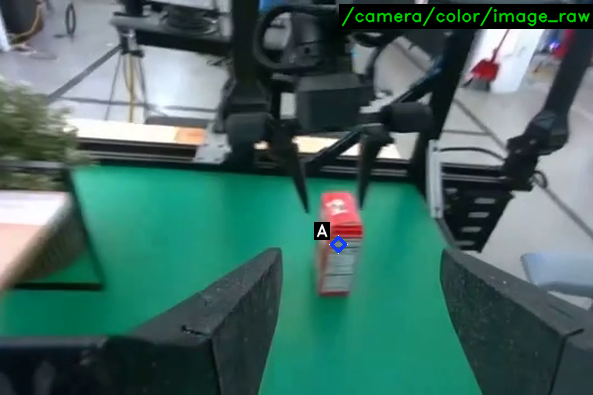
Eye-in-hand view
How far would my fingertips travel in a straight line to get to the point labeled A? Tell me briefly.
Around 31.8 cm, I'd say.
